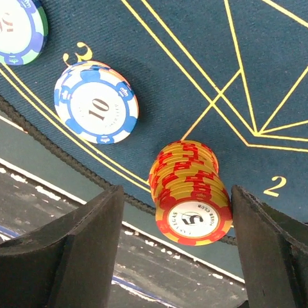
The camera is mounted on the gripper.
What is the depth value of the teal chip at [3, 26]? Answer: 13.1 centimetres
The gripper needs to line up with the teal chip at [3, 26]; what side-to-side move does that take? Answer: left by 8.1 centimetres
